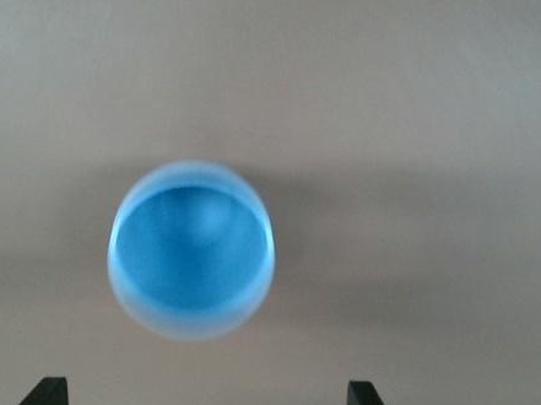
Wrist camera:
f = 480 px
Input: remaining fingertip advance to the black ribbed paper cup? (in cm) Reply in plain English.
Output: I can't answer that: there isn't a black ribbed paper cup in the photo.
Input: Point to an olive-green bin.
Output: I can't tell, because I don't see any olive-green bin.
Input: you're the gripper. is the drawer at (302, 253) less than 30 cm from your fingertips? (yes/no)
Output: I can't find the drawer in this picture.
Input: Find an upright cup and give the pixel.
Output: (193, 248)
